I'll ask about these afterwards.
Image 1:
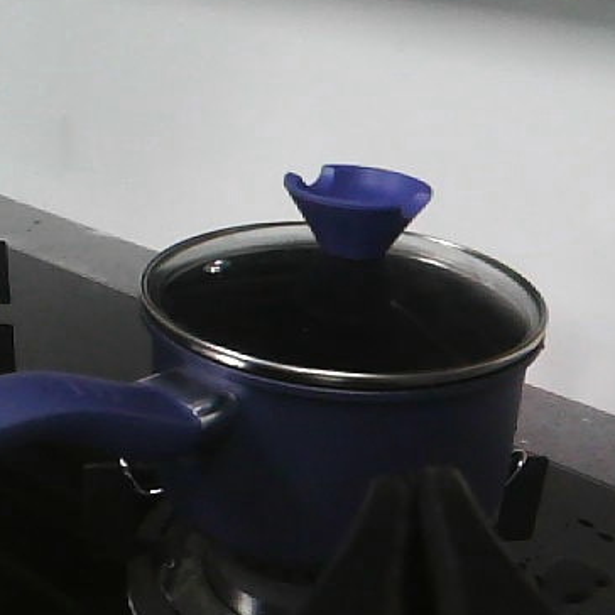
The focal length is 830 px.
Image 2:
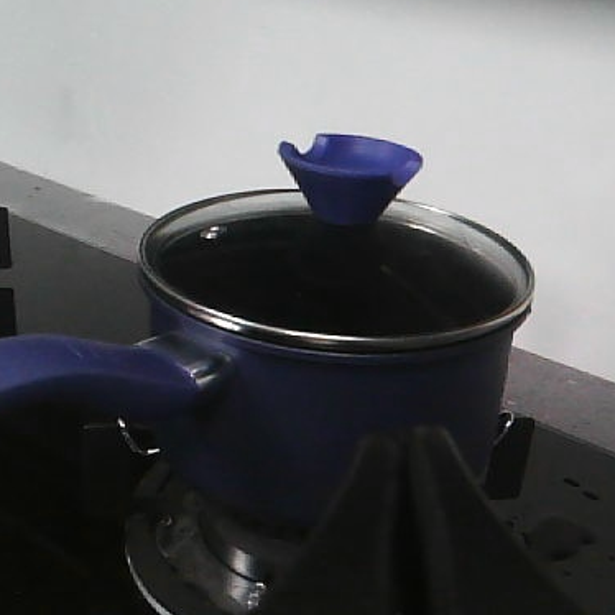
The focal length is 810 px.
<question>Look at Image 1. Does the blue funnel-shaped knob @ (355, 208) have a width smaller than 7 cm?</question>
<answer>yes</answer>
